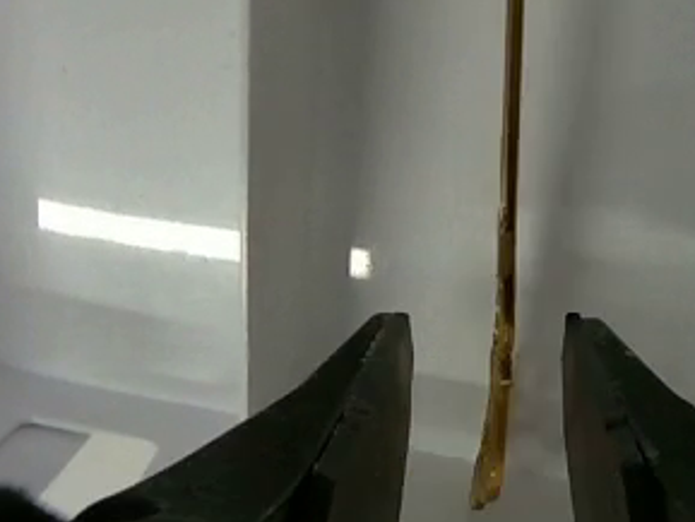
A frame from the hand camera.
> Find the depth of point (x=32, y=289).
0.211 m
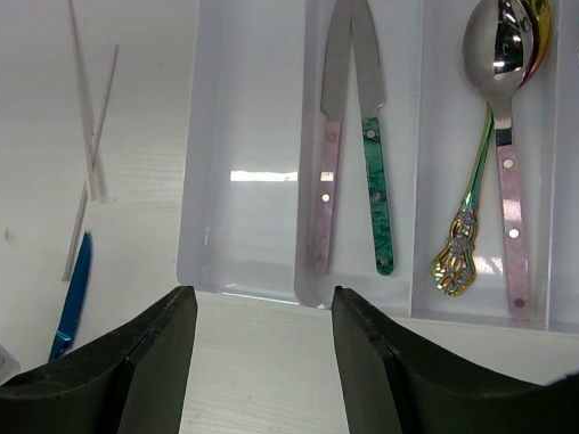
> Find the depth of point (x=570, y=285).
0.301 m
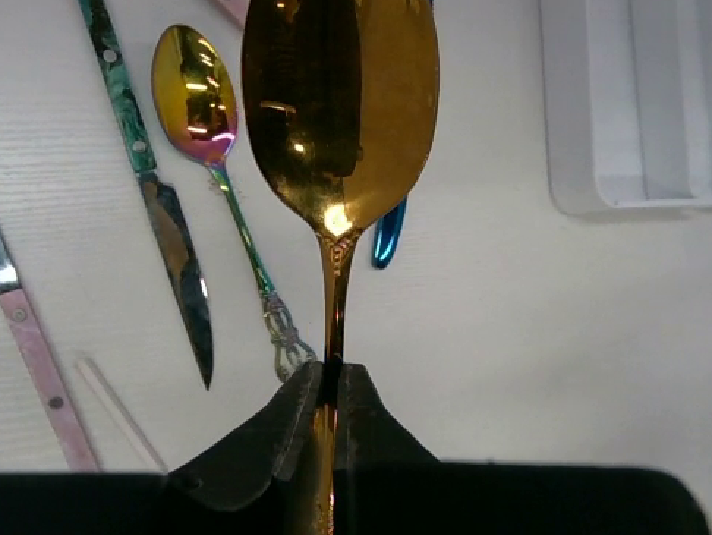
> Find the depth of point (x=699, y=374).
0.475 m
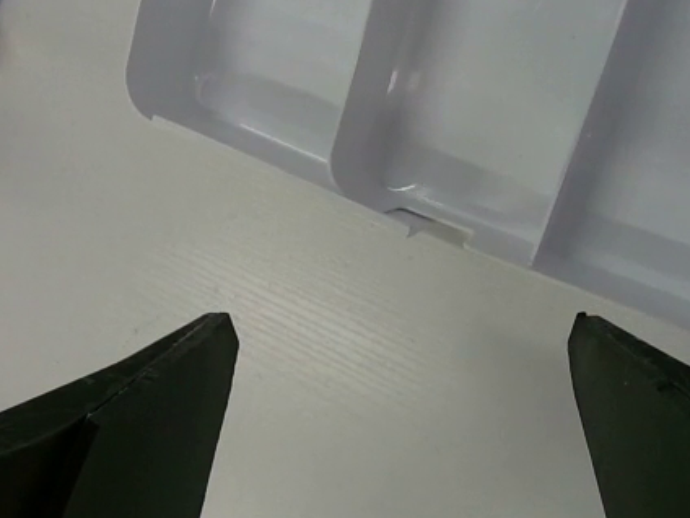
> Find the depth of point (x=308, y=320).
0.297 m
